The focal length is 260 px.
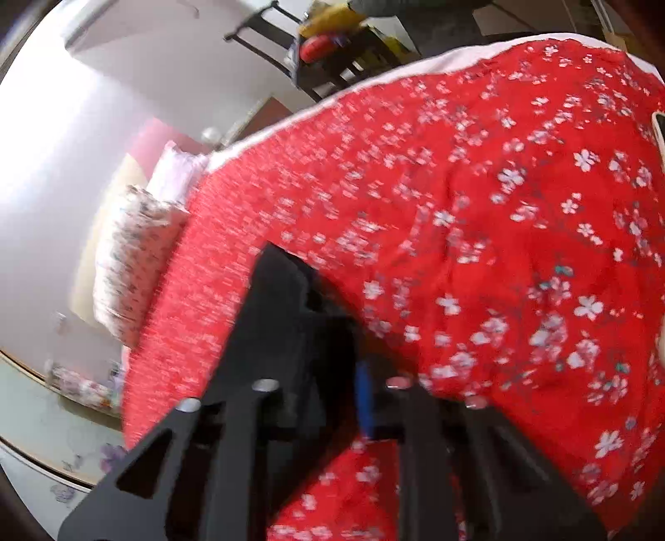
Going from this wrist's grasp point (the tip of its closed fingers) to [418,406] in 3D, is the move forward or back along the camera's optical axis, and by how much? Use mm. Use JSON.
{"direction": "back", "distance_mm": 62}

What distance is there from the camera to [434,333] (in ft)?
0.347

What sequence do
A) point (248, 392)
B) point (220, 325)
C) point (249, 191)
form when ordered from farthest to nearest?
point (249, 191)
point (220, 325)
point (248, 392)

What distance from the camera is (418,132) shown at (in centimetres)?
17.6

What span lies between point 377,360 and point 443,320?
0.114 feet

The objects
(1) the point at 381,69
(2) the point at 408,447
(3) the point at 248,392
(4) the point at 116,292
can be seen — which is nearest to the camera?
(2) the point at 408,447

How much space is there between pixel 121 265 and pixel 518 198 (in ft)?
3.893

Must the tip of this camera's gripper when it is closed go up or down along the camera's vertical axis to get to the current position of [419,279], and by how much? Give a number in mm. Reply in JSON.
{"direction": "up", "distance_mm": 32}

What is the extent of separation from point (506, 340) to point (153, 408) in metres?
0.688

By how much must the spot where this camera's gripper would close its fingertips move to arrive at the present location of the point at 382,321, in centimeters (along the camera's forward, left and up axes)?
(0.5, -2.5, 0.9)

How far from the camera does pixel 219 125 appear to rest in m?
1.461

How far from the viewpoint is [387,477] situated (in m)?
0.088

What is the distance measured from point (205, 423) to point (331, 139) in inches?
11.51

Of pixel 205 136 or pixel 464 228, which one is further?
pixel 205 136

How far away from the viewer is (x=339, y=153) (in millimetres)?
245

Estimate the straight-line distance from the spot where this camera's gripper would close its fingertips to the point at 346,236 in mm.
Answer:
83

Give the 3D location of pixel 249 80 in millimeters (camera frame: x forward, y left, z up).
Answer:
(1442, 615, 1401)

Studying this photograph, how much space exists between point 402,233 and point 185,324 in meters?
0.425

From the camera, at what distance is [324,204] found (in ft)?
0.735

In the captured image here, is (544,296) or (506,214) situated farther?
(506,214)

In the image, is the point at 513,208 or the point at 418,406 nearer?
the point at 418,406

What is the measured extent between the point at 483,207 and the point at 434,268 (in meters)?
0.040

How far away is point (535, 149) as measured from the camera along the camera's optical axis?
8.7 centimetres

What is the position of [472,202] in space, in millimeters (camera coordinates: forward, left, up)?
(113, -71, 34)

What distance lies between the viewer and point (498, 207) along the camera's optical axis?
9.8 centimetres

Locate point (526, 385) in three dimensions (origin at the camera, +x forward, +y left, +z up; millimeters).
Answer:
(64, -69, -41)

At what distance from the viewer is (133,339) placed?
0.873 m
